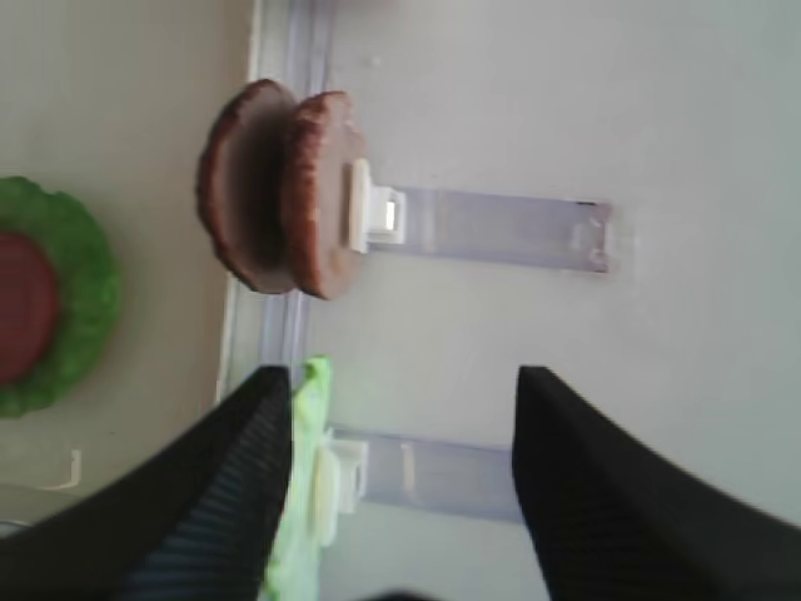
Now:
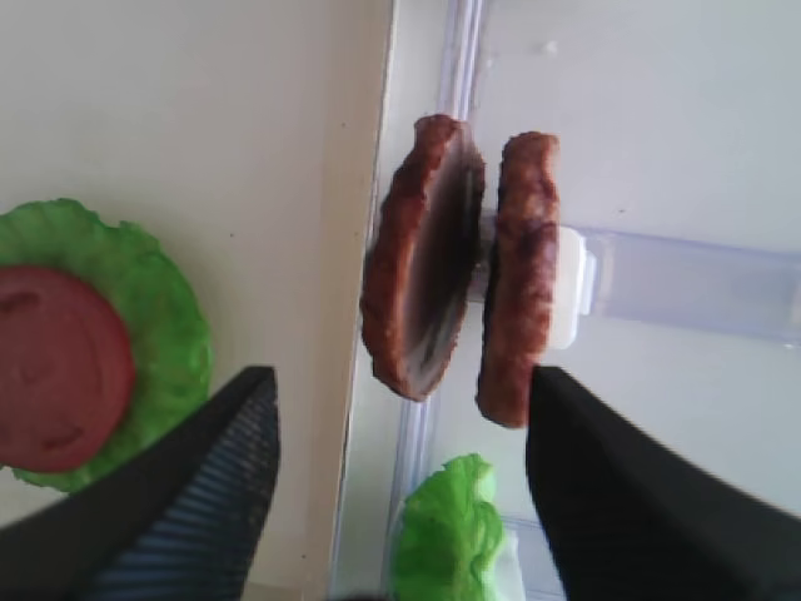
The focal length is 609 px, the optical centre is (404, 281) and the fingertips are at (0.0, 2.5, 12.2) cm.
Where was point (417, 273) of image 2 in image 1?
[234, 169]
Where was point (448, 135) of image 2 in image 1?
[263, 84]
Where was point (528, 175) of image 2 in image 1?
[308, 102]
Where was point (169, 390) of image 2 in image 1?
[85, 321]
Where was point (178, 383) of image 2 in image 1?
[92, 315]
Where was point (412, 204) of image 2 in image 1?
[227, 119]
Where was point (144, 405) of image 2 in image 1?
[66, 337]
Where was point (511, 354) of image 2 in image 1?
[293, 214]
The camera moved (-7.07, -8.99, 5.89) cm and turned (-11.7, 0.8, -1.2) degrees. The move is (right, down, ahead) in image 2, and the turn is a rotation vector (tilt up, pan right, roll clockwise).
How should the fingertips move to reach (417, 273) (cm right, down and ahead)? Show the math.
Match in image 1: (234, 169)
Lens distortion: small
With the camera's turn undone = (234, 169) rotated by (11.7, -0.8, 1.2) degrees = (218, 29)
Parallax in y = 29 − 273 = -244 px
Pixels from centre = 29 − 281 = -252 px
Depth = (focal length × move down − pixels from centre × move ahead) / parallax = (609 × (-8.99) − (-252) × 5.89) / (-244) = (-5474.91 − (-1484.28)) / (-244) = -3990.63 / (-244) = 16.4 cm
Right of the camera = (x − centre x) × depth / focal length = (417 − 404) × 16.4 / 609 = 0.4 cm
Down from the camera = (y − centre y) × depth / focal length = (273 − 281) × 16.4 / 609 = -0.2 cm
From the fingertips = (right, down, depth) − fingertips = (0.4, -0.2, 16.4) − (0.0, 2.5, 12.2) = (0.4, -2.7, 4.2) cm
Is that point where the fingertips would close? no
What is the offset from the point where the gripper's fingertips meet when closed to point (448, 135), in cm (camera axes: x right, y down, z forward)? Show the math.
Match in image 1: (263, 84)
Lens distortion: small
With the camera's turn undone = (263, 84) rotated by (11.7, -0.8, 1.2) degrees = (246, -70)
Parallax in y = -70 − 135 = -205 px
Pixels from centre = -70 − 281 = -351 px
Depth = (focal length × move down − pixels from centre × move ahead) / parallax = (609 × (-8.99) − (-351) × 5.89) / (-205) = (-5474.91 − (-2067.39)) / (-205) = -3407.52 / (-205) = 16.6 cm
Right of the camera = (x − centre x) × depth / focal length = (448 − 404) × 16.6 / 609 = 1.2 cm
Down from the camera = (y − centre y) × depth / focal length = (135 − 281) × 16.6 / 609 = -4.0 cm
From the fingertips = (right, down, depth) − fingertips = (1.2, -4.0, 16.6) − (0.0, 2.5, 12.2) = (1.2, -6.5, 4.4) cm
Is that point where the fingertips would close? no
